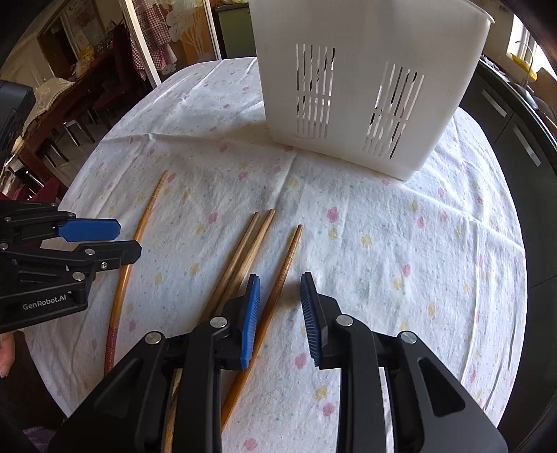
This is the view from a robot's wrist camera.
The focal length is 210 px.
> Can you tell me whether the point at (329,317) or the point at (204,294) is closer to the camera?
point at (329,317)
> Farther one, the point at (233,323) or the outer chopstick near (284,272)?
outer chopstick near (284,272)
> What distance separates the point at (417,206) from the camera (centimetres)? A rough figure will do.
14
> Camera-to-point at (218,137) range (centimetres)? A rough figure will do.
19
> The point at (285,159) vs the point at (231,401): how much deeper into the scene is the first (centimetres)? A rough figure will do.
7
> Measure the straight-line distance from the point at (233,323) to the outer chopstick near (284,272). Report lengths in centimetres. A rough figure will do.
5
